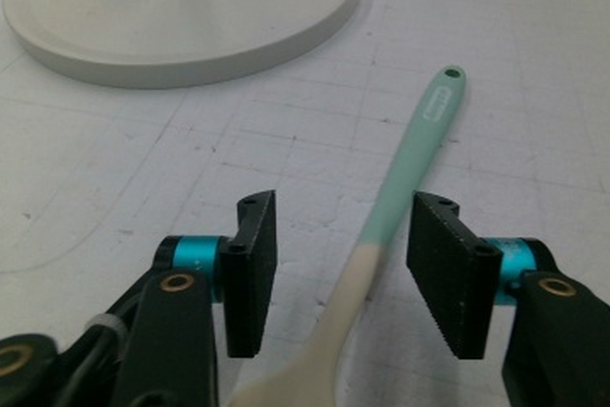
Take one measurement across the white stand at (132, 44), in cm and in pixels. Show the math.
True span ≈ 14.8 cm
Edge pixels: (22, 44), (317, 44)
Apparent span = 317 − 22 = 295 px
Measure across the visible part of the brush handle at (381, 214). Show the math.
True span ≈ 1.1 cm
Edge pixels: (371, 210), (399, 223)
Apparent span = √((399 − 371)² + (223 − 210)²) = 31 px
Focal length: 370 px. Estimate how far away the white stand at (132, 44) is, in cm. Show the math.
Distance from the camera = focal length × true span / apparent span = 370 × 14.8 / 295 = 18.6 cm
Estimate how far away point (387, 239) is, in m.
0.126
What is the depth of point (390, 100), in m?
0.169
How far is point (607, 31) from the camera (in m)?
0.203
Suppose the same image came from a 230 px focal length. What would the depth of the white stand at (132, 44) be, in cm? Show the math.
Distance from the camera = focal length × true span / apparent span = 230 × 14.8 / 295 = 11.5 cm
